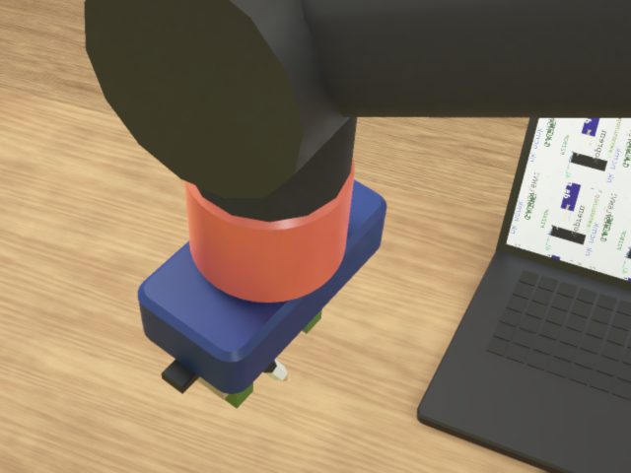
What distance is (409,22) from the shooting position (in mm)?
257

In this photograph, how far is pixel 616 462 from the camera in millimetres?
763

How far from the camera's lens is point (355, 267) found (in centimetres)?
44.7

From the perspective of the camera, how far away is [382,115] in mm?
298

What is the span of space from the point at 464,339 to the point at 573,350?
0.10m

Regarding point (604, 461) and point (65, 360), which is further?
point (65, 360)

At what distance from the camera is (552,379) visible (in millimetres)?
824

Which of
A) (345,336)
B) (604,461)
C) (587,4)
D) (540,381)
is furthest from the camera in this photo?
(345,336)

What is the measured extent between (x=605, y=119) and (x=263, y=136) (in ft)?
2.12

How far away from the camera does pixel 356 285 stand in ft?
3.05

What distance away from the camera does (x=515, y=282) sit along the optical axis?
909 mm

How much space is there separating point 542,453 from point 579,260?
219 mm

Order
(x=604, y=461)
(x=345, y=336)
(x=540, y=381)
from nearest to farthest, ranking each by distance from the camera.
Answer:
1. (x=604, y=461)
2. (x=540, y=381)
3. (x=345, y=336)

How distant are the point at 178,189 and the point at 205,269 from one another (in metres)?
0.65

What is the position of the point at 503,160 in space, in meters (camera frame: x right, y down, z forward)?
(0.456, -0.186, 2.272)

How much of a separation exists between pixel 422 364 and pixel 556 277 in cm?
16.7

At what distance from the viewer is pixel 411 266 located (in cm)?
94.5

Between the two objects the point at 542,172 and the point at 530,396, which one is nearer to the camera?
the point at 530,396

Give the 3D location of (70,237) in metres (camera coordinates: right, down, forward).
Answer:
(-0.260, 0.002, 0.991)

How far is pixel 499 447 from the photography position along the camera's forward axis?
2.556 ft

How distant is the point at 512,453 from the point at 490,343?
0.11 metres

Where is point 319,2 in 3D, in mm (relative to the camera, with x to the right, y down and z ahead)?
(1, -68, 273)
